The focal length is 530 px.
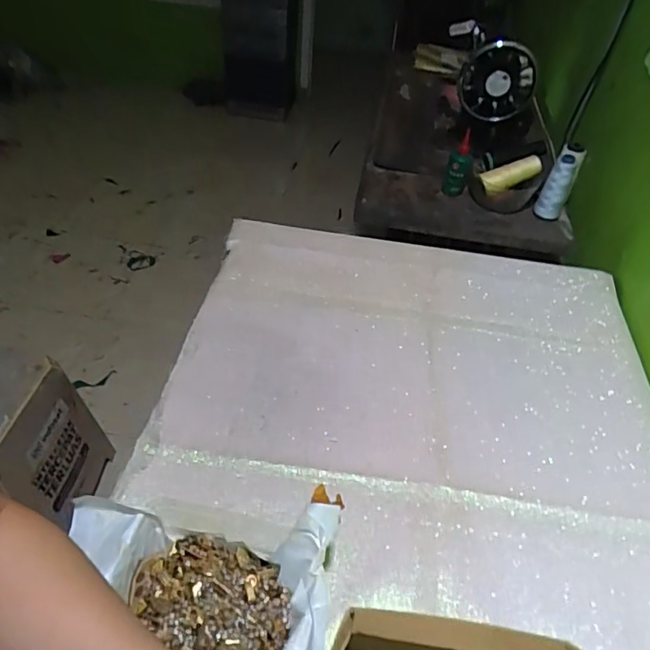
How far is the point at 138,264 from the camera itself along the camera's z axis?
1855 mm

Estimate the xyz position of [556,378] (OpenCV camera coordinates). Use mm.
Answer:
(297, 69, 675)

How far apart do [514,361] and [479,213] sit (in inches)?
13.45

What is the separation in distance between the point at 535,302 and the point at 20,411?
3.203 feet

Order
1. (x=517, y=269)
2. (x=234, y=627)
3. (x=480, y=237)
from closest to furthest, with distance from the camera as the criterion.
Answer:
(x=234, y=627) < (x=517, y=269) < (x=480, y=237)

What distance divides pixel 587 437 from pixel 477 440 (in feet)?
0.43

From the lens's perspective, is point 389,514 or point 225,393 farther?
point 225,393

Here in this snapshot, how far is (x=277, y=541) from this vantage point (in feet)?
1.50

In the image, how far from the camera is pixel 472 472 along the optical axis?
58.0 centimetres

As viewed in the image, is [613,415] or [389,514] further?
[613,415]

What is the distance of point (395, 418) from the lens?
62.7 centimetres

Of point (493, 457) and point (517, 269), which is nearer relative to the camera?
point (493, 457)

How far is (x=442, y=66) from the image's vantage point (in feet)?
4.18

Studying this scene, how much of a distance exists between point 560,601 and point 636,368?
342 millimetres

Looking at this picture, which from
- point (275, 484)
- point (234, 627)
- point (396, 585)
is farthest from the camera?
point (275, 484)

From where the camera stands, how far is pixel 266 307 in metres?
0.76

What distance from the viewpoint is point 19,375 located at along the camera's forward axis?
1.05 meters

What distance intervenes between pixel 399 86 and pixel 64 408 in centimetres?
101.7

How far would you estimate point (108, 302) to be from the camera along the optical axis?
1.71 meters

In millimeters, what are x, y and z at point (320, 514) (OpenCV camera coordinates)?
(-4, 157, 437)

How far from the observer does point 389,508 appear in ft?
1.78

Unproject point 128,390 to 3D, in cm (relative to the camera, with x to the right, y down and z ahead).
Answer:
(-55.8, 18.6, 149.0)

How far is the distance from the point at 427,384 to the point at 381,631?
341mm
